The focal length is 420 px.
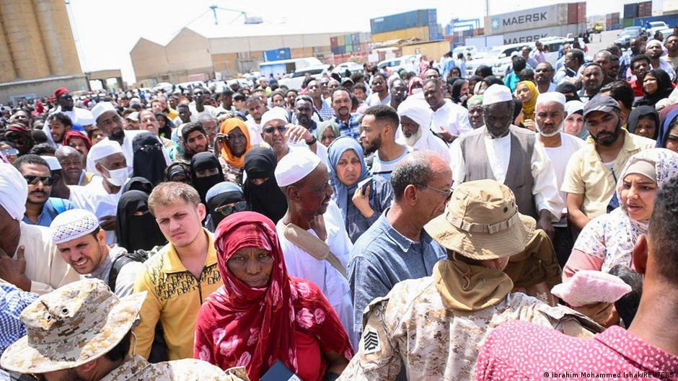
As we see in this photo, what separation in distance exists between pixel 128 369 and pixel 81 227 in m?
1.30

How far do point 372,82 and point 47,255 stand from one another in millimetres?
7385

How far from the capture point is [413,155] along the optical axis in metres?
2.20

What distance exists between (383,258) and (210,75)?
56.7m

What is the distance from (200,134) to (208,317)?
311cm

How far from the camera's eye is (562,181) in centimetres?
373

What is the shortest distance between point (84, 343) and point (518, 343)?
1.36m

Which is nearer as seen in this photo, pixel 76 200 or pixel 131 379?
pixel 131 379

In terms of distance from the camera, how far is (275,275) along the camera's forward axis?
203 cm

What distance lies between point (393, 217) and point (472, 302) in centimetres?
80

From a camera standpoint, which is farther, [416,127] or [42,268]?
[416,127]

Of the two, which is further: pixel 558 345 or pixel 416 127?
pixel 416 127

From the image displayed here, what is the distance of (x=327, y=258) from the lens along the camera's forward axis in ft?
8.50

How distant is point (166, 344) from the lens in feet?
7.73

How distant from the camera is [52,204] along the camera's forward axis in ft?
11.7

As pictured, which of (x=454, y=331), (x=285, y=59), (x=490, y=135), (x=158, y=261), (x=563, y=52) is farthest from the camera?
(x=285, y=59)

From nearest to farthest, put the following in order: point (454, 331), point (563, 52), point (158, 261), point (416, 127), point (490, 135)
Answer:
point (454, 331), point (158, 261), point (490, 135), point (416, 127), point (563, 52)

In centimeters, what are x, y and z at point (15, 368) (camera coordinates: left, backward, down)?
(103, -135, 57)

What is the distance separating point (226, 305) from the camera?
6.75 ft

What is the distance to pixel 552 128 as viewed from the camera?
3945mm

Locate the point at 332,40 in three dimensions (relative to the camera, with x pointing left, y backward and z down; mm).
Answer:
(1135, -70312, -24840)

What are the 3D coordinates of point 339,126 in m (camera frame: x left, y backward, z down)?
(-0.01, -6.77, -1.02)

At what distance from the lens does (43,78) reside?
36.2 m
